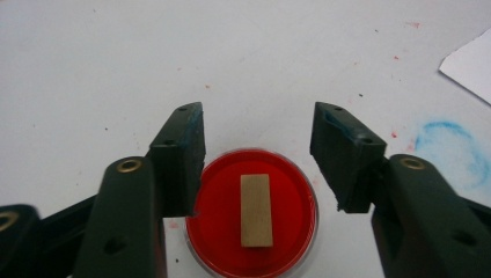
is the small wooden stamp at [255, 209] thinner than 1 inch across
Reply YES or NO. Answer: YES
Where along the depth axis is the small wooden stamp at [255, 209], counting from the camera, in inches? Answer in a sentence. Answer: I'd say 5 inches.
